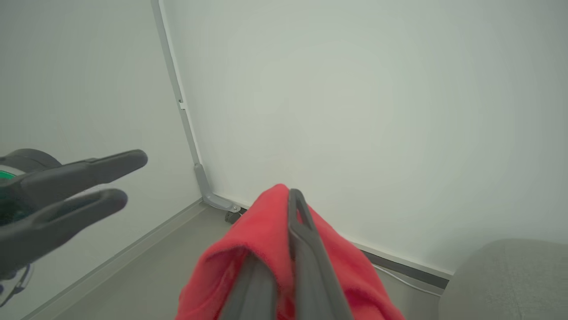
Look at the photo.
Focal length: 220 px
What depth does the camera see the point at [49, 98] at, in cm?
52.4 centimeters

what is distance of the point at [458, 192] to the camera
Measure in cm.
51.8 centimeters

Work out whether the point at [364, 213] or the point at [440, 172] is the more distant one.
the point at [364, 213]

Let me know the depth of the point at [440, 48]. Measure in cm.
41.0 centimeters

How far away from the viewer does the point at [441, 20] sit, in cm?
39.0 centimeters

